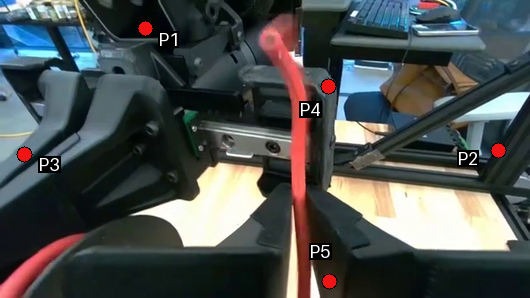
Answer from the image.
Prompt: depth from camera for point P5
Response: Approx. 0.072 m

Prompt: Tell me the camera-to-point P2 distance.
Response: Approx. 0.394 m

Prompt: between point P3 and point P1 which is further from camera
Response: Point P1

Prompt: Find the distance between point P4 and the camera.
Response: Approx. 0.086 m

